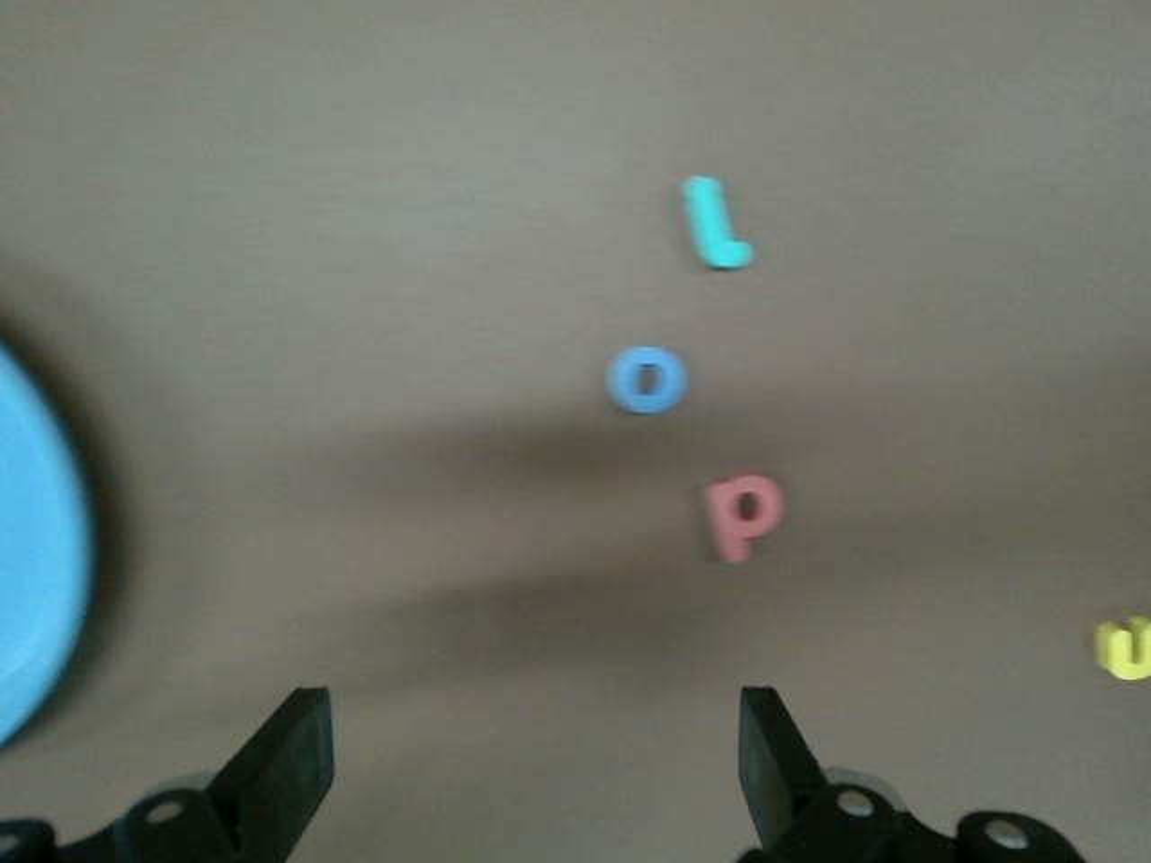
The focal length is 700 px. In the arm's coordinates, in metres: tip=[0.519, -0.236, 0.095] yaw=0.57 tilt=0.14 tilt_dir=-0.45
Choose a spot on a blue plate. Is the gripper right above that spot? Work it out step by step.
Blue plate: pixel (45, 516)
Spot straight below the gripper: (534, 548)
Gap right in the picture ≈ -0.166 m
Gap up in the picture ≈ 0.025 m
Picture right, in the arm's axes = (cos(yaw), sin(yaw)) = (cos(0.57), sin(0.57)) = (0.842, 0.540)
Picture up, in the arm's axes = (-sin(yaw), cos(yaw)) = (-0.540, 0.842)
Move = gap right * picture right + gap up * picture up = -0.166 * (0.842, 0.540) + 0.025 * (-0.540, 0.842) = (-0.153, -0.069) m
New position = tip + move = (0.519, -0.236) + (-0.153, -0.069) = (0.366, -0.305) m
Length of the move = sqrt((-0.153)^2 + (-0.069)^2) = 0.168 m
Lined up (within 0.02 m)? 0.168 >= 0.02, so no
